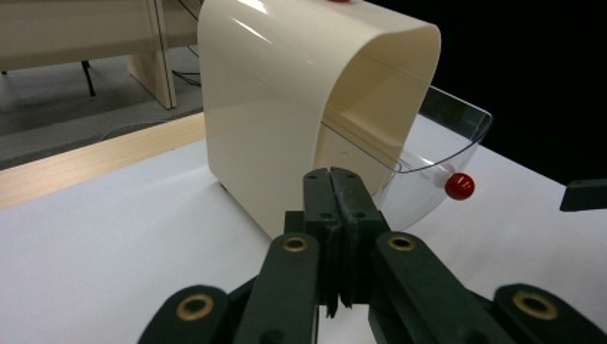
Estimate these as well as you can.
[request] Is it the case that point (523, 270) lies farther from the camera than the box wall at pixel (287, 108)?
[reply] yes
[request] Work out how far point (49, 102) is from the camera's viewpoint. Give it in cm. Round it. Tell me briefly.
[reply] About 170 centimetres.
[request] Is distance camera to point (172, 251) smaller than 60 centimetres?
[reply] yes
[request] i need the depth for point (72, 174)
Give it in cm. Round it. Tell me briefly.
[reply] Depth: 38 centimetres.
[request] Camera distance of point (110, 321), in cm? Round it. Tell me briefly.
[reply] Roughly 24 centimetres.
